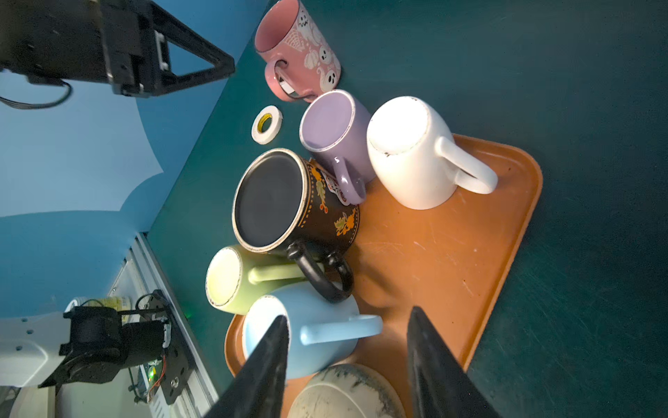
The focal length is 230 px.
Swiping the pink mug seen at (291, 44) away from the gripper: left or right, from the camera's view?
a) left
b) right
a) left
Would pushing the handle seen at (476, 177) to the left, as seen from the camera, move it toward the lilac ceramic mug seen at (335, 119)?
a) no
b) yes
b) yes
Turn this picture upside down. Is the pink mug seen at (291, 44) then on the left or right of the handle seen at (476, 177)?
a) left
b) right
b) right
